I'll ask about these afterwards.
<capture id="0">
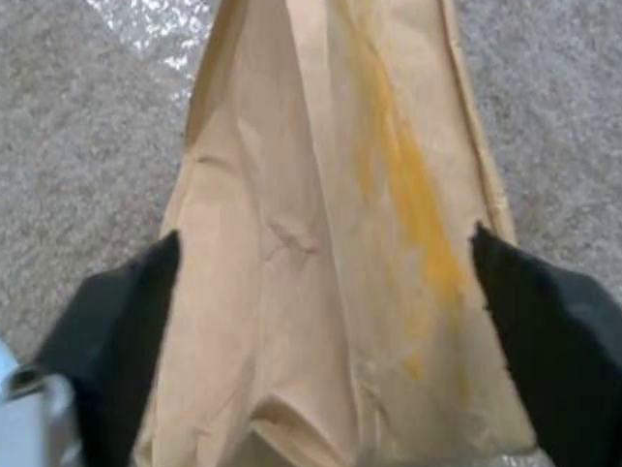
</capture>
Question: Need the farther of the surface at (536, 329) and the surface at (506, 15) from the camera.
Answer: The surface at (506, 15).

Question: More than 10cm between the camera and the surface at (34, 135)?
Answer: Yes.

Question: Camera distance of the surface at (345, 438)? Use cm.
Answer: About 10.1cm.

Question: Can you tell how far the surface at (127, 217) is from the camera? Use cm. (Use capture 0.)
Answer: About 19.6cm.

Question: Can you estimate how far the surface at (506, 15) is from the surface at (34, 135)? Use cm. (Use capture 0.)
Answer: About 23.1cm.

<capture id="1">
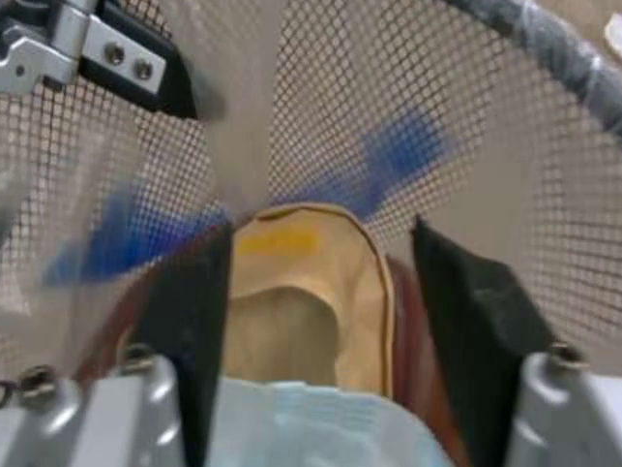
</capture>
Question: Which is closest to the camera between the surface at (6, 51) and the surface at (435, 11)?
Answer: The surface at (6, 51).

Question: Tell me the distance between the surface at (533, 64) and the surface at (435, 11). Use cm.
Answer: About 3.1cm.

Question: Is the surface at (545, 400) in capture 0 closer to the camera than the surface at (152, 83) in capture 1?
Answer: Yes.

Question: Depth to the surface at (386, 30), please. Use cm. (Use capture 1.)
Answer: About 16.1cm.

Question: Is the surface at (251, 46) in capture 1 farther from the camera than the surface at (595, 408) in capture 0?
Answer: Yes.

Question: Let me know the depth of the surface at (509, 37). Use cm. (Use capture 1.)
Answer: About 13.9cm.

